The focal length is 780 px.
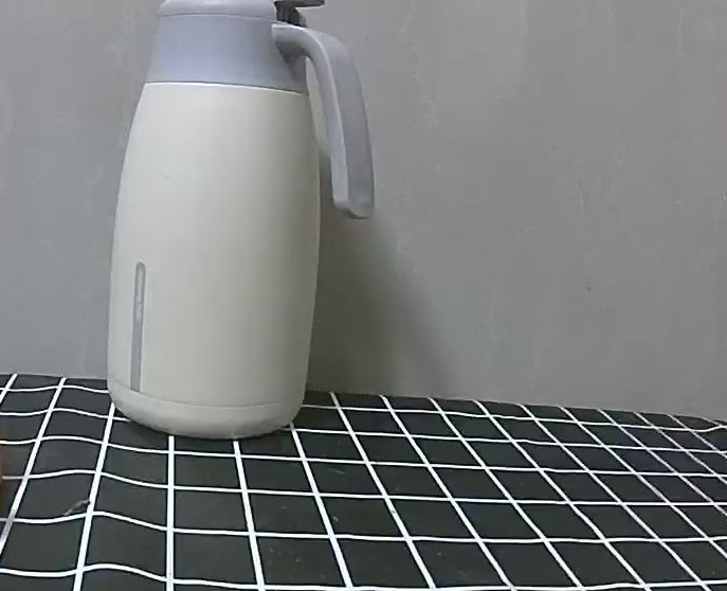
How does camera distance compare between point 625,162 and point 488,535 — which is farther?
point 625,162

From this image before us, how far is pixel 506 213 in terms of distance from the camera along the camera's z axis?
60.5 cm

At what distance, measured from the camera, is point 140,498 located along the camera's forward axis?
36.3 cm

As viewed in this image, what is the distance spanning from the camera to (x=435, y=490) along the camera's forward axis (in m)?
0.43

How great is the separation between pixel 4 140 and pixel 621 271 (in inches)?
19.35

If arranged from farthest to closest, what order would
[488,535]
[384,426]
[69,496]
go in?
[384,426] > [488,535] > [69,496]

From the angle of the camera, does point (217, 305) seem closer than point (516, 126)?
Yes

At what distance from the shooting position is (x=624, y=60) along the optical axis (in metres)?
0.60

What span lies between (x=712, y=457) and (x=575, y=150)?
25.5 cm

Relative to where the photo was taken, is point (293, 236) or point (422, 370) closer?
point (293, 236)

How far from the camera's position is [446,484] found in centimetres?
44.1

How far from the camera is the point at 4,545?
0.978ft

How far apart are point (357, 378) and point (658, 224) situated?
0.947 ft

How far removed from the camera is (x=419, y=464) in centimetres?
46.3

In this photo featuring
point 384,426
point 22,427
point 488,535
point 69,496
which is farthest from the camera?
point 384,426

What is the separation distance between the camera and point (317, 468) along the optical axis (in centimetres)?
43.6

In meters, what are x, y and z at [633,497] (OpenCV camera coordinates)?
(0.173, 0.117, 0.461)

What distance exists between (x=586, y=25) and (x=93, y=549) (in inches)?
20.79

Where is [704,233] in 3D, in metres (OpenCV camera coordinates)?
(0.300, -0.063, 0.643)

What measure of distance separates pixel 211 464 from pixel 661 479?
0.990 ft

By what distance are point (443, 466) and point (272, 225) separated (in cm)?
17.4

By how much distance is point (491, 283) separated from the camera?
612 millimetres

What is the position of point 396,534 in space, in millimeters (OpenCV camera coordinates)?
(18, 115, 373)
